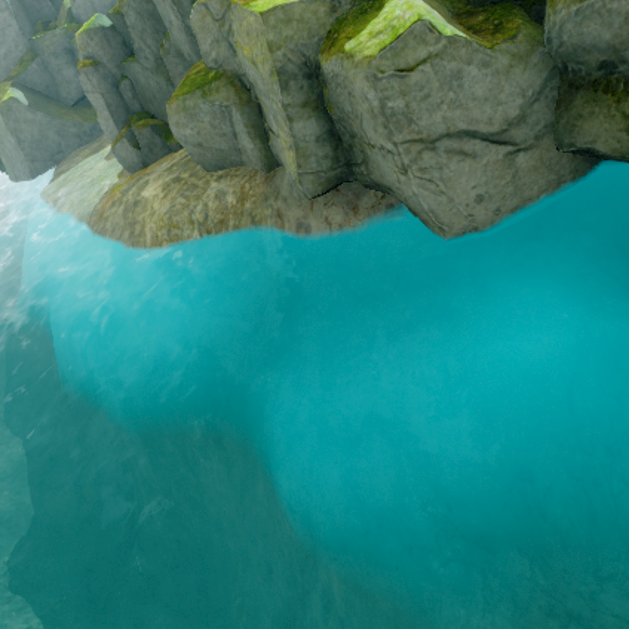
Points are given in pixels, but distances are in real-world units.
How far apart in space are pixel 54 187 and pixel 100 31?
1204 centimetres

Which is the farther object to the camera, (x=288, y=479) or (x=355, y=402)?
(x=288, y=479)

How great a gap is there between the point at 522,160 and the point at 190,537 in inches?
609

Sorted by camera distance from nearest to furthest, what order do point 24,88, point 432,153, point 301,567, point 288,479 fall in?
1. point 432,153
2. point 288,479
3. point 301,567
4. point 24,88

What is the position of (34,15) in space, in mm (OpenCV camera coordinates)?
(-20615, -22001, 31804)

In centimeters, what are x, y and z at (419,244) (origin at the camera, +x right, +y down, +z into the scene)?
(233, -164, 1057)

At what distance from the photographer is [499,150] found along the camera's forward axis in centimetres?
845

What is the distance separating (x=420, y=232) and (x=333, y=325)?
9.82 ft

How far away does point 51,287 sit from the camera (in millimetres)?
20789

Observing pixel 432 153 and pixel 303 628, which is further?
pixel 303 628

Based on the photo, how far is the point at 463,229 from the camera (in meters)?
9.38

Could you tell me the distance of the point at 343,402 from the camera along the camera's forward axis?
10452 mm

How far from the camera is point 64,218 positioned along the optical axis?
72.8 feet

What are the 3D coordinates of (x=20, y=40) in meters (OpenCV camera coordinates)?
(-20.62, -19.15, 30.44)

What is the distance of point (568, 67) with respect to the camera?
7.84 metres

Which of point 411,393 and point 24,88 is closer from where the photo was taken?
point 411,393

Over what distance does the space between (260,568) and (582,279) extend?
12.3 metres

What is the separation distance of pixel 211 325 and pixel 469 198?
347 inches

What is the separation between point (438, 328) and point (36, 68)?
3514 cm

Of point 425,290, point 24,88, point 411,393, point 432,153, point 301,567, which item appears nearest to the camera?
point 432,153

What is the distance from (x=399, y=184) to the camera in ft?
30.6

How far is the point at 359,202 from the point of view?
1149cm

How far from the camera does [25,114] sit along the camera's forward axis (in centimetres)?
3003
